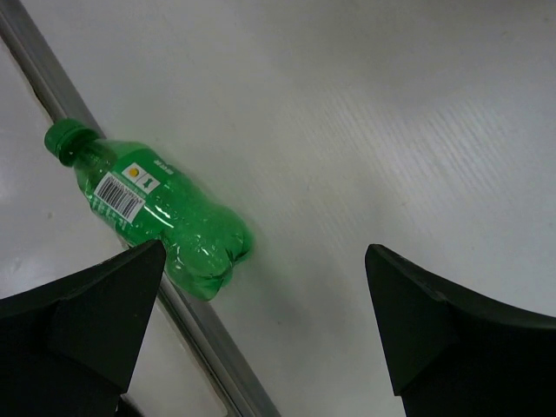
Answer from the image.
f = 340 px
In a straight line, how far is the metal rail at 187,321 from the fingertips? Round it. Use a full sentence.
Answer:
The Euclidean distance from the gripper fingertips to the metal rail at 187,321 is 16 cm.
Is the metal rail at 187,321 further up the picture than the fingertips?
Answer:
No.
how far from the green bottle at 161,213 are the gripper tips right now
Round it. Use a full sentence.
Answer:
From the end effector fingertips to the green bottle at 161,213 it is 9 cm.
